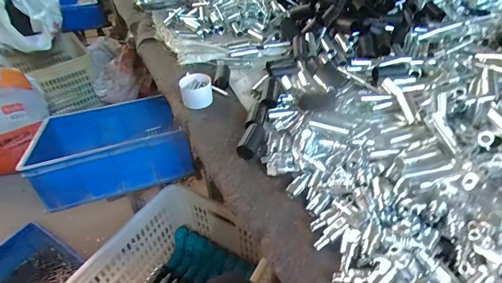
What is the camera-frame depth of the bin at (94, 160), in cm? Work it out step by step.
Edges: (20, 172), (183, 131)
True size across the line of sight ≈ 46.3 cm
Size in pixels = √((183 - 20)² + (172 - 131)²) = 168 px
Focal length ≈ 330 px
Distance = focal length · true size / size in pixels = 330 · 46.3 / 168 = 90.9 cm
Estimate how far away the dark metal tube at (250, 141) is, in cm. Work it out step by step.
Edges: (261, 124), (242, 158)
True size across the line of sight ≈ 6.8 cm
Size in pixels = √((261 - 242)² + (158 - 124)²) = 39 px
Distance = focal length · true size / size in pixels = 330 · 6.8 / 39 = 57.5 cm
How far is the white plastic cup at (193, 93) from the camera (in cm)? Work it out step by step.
Edges: (195, 73), (195, 109)
True size across the line of sight ≈ 7.9 cm
Size in pixels = 109 - 73 = 36 px
Distance = focal length · true size / size in pixels = 330 · 7.9 / 36 = 72.4 cm
